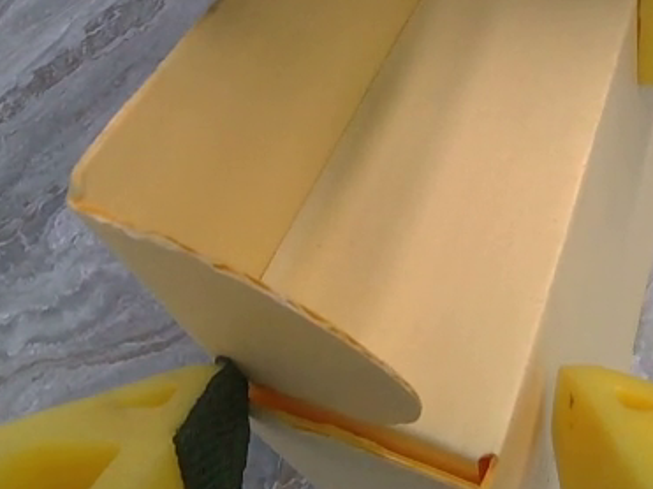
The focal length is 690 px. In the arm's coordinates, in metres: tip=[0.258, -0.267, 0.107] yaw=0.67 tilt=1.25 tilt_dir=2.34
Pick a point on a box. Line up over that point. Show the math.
Box: at (432, 162)
Spot straight below the gripper: (394, 405)
Gap right in the image ~ 0.010 m
Gap up in the image ~ 0.030 m
Image right, in the arm's axes = (cos(yaw), sin(yaw)) = (cos(0.67), sin(0.67)) = (0.784, 0.621)
Image up, in the arm's axes = (-sin(yaw), cos(yaw)) = (-0.621, 0.784)
Move = gap right * image right + gap up * image up = 0.010 * (0.784, 0.621) + 0.030 * (-0.621, 0.784) = (-0.011, 0.030) m
New position = tip + move = (0.258, -0.267) + (-0.011, 0.030) = (0.247, -0.237) m
Distance to move = sqrt((-0.011)**2 + 0.030**2) = 0.032 m
Lined up already (within 0.02 m)? 0.032 >= 0.02, so no
